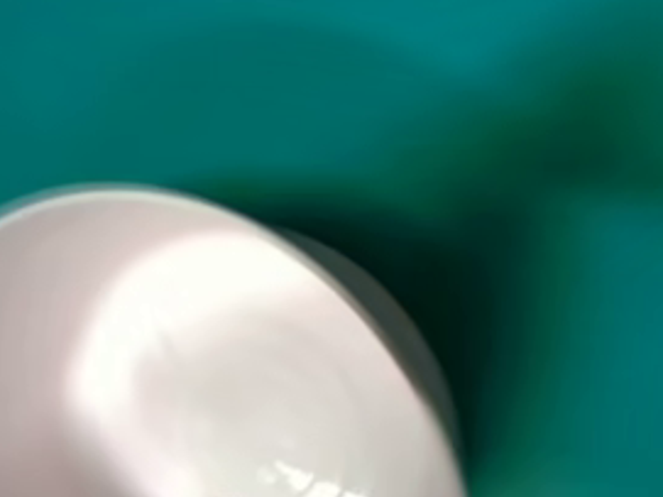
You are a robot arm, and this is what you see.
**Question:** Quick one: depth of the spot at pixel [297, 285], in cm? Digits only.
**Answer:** 15

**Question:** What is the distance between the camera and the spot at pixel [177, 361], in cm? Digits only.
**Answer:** 16

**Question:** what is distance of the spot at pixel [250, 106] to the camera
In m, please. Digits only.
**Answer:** 0.18

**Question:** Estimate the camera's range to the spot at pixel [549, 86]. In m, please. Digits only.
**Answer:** 0.15

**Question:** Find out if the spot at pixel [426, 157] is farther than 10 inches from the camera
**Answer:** Nope.

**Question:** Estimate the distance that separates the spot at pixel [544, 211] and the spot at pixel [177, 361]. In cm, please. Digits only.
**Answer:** 8

